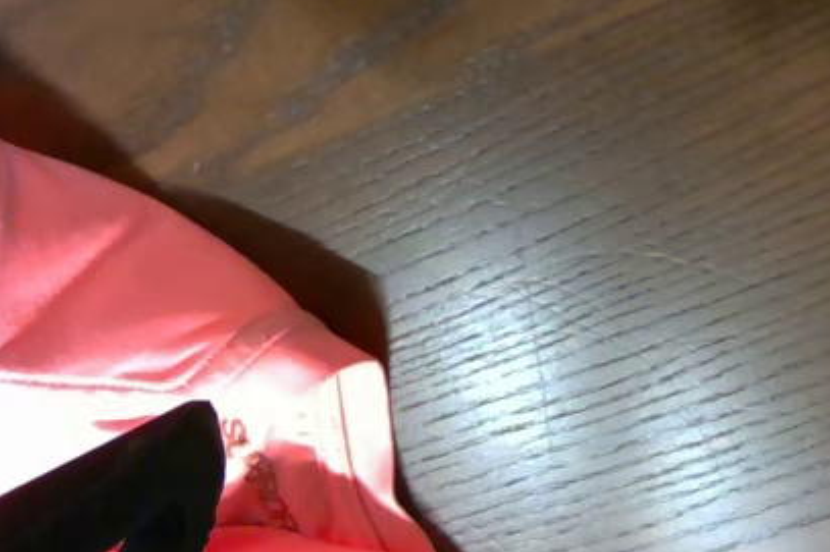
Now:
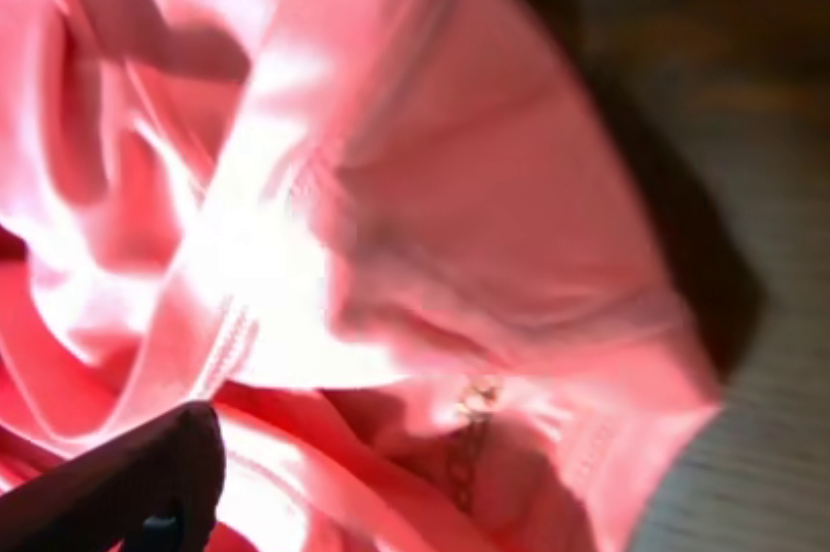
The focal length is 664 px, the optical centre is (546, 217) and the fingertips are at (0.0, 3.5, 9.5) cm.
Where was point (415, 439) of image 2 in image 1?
[229, 500]
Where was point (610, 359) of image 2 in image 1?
[248, 376]
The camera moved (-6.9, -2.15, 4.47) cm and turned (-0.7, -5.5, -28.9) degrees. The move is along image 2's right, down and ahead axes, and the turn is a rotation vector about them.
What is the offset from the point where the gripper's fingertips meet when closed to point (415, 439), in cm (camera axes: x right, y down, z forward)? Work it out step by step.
Match in image 1: (229, 500)
Lens distortion: small
With the camera's turn undone = (229, 500) rotated by (0.7, 5.5, 28.9) degrees = (214, 314)
Disparity in x = 214 - 415 = -201 px
Pixels from centre = 214 - 546 = -332 px
Depth = (focal length * move right - pixels from centre * move ahead) / disparity = (664 * (-6.9) - (-332) * 4.47) / (-201) = (-4581.6 - (-1484.04)) / (-201) = -3097.56 / (-201) = 15.4 cm
Right of the camera = (x - centre x) * depth / focal length = (415 - 546) * 15.4 / 664 = -3.0 cm
Down from the camera = (y - centre y) * depth / focal length = (439 - 217) * 15.4 / 664 = 5.1 cm
Offset = (right, down, depth) - fingertips = (-3.0, 5.1, 15.4) - (0.0, 3.5, 9.5) = (-3.0, 1.6, 5.9) cm
Between the fingers? no
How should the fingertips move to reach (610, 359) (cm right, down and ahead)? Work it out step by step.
Match in image 1: (248, 376)
Lens distortion: small
With the camera's turn undone = (248, 376) rotated by (0.7, 5.5, 28.9) degrees = (284, 220)
Disparity in x = 284 - 610 = -326 px
Pixels from centre = 284 - 546 = -262 px
Depth = (focal length * move right - pixels from centre * move ahead) / disparity = (664 * (-6.9) - (-262) * 4.47) / (-326) = (-4581.6 - (-1171.14)) / (-326) = -3410.46 / (-326) = 10.5 cm
Right of the camera = (x - centre x) * depth / focal length = (610 - 546) * 10.5 / 664 = 1.0 cm
Down from the camera = (y - centre y) * depth / focal length = (359 - 217) * 10.5 / 664 = 2.2 cm
Offset = (right, down, depth) - fingertips = (1.0, 2.2, 10.5) - (0.0, 3.5, 9.5) = (1.0, -1.3, 1.0) cm
Between the fingers? maybe
